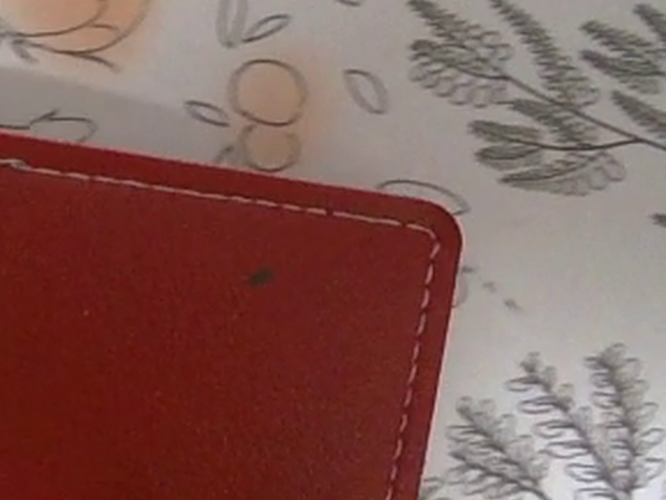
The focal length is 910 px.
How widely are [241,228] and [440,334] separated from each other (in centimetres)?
2.6

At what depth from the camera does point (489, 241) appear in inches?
4.60

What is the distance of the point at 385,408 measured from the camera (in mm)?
104

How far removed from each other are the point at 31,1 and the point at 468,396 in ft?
0.235

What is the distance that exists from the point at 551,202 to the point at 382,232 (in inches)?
1.08

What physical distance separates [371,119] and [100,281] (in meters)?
0.039

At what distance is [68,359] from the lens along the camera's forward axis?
9.5 cm

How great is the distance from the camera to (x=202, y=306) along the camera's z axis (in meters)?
0.098

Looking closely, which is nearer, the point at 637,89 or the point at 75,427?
the point at 75,427

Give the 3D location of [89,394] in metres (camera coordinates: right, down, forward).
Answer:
(-0.027, 0.016, 0.096)

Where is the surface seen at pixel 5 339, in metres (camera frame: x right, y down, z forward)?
(-0.035, 0.010, 0.093)

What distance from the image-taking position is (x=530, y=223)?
118 millimetres

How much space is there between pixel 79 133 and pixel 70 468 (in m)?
0.038

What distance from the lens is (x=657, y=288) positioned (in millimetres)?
123

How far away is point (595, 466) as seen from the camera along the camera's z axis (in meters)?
0.123

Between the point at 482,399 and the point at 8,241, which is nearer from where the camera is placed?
the point at 8,241

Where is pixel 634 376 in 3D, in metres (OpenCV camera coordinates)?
(0.038, 0.016, 0.124)

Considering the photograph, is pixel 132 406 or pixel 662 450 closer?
pixel 132 406

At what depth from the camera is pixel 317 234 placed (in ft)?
0.328

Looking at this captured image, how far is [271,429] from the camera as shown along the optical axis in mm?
101
